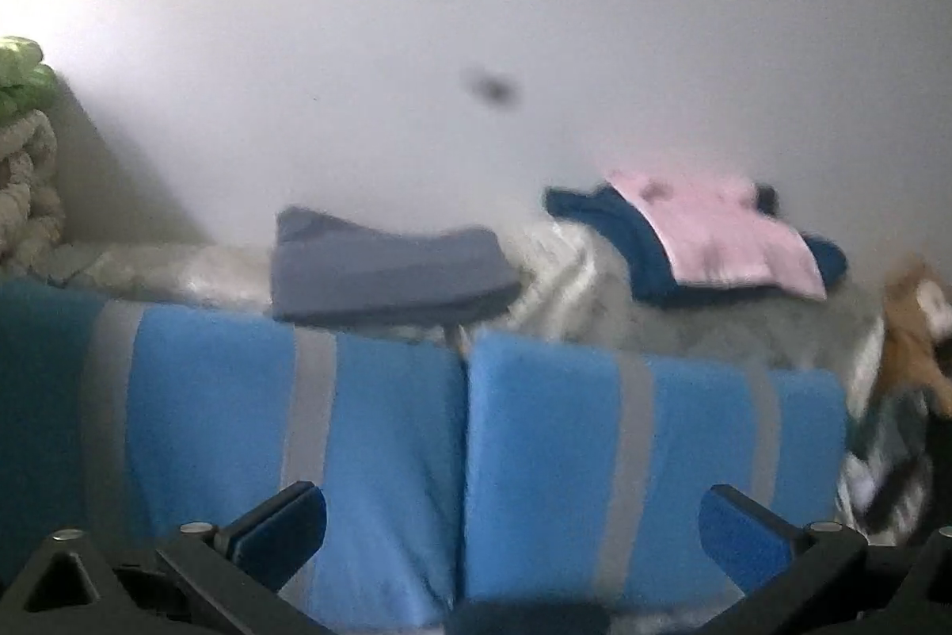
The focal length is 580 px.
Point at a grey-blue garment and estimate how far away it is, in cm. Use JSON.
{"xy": [336, 271], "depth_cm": 64.6}
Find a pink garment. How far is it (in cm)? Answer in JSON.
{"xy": [710, 228], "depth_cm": 71.0}
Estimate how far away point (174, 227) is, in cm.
68.9
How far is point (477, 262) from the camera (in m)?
0.703
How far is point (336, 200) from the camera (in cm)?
74.8
